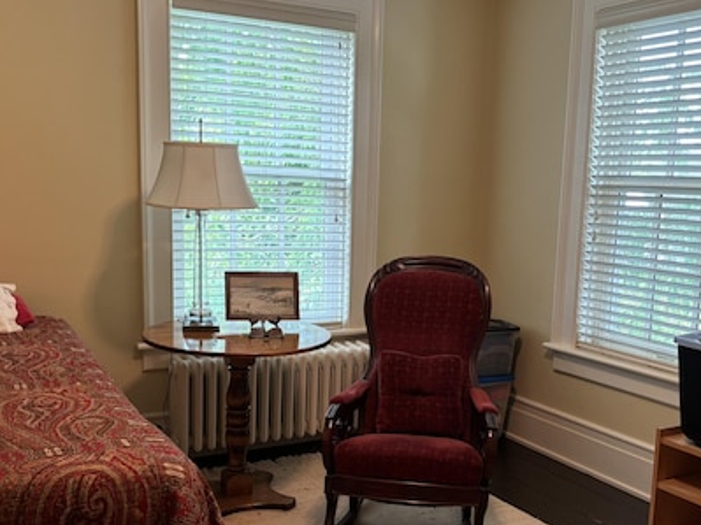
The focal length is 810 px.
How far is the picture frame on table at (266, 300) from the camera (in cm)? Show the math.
Endpoints: (224, 297), (299, 297)
Physical size ≈ 31.9 cm
Size in the image = 299 - 224 = 75 px
Distance from the camera = focal length × physical size / size in the image = 810 × 31.9 / 75 = 344.5 cm
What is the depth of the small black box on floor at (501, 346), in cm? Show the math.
Endpoints: (503, 319), (493, 380)
Physical size ≈ 32.9 cm
Size in the image = √((503 - 493)² + (380 - 319)²) = 62 px
Distance from the camera = focal length × physical size / size in the image = 810 × 32.9 / 62 = 429.8 cm
